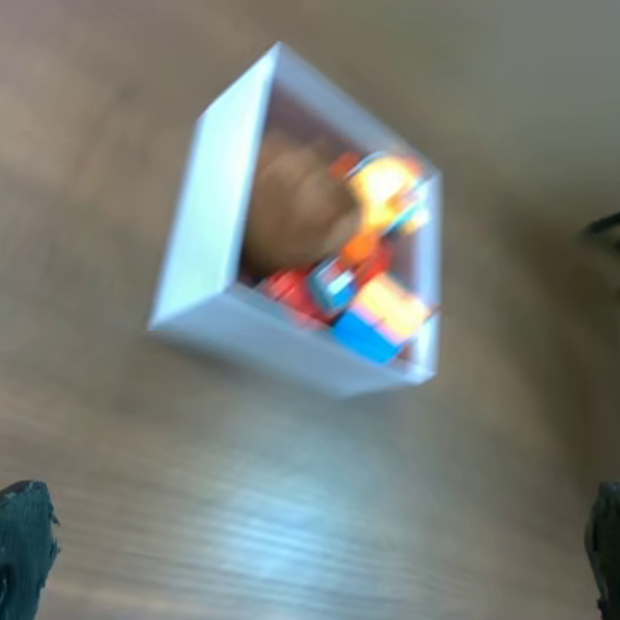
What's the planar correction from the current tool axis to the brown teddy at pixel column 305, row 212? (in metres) 0.012 metres left / 0.034 metres down
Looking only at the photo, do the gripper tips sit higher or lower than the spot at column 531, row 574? higher
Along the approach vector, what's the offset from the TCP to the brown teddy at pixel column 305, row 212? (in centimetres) 29.8 centimetres
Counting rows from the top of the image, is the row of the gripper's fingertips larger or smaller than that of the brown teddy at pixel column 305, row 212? larger
